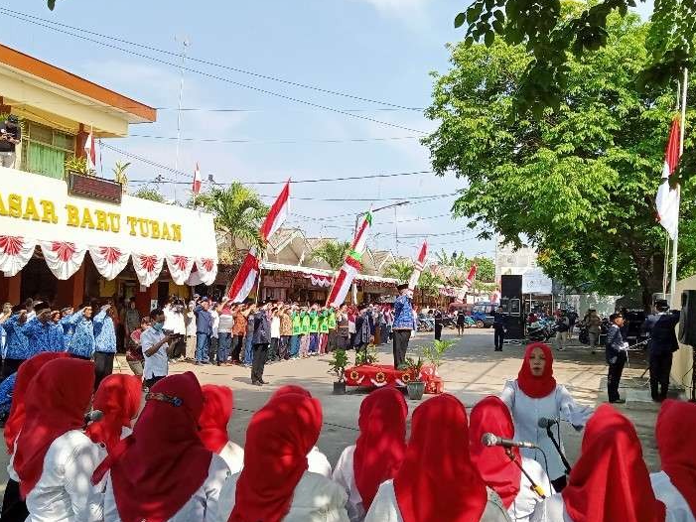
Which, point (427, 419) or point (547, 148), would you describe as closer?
point (427, 419)

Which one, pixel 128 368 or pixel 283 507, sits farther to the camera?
pixel 128 368

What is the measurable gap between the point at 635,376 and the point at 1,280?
48.9ft

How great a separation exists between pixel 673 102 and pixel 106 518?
18.9m

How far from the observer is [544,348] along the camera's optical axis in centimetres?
536

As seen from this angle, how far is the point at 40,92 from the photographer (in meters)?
19.3

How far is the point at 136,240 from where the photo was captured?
64.0ft

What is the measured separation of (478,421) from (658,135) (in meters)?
17.0

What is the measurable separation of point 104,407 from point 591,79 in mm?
17424

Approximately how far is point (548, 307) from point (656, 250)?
33.5 metres

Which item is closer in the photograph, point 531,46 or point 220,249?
point 531,46

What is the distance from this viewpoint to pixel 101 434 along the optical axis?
461cm

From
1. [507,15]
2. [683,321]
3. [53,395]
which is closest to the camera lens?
[53,395]

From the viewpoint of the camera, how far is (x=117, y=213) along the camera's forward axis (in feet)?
62.1

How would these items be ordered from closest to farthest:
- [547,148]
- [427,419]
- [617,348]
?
[427,419] < [617,348] < [547,148]

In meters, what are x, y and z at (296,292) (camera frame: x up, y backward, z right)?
(-1.46, -35.76, -2.38)

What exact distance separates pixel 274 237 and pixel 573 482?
32620mm

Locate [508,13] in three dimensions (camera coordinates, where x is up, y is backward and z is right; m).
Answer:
(1.78, -5.46, 1.16)

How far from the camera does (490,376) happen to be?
17000 millimetres

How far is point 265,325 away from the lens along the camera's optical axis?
48.5 ft

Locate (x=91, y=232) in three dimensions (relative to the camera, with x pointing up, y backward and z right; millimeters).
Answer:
(649, -18037, -5877)

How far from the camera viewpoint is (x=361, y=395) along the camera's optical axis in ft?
43.1

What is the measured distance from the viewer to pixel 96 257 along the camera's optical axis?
1750 centimetres
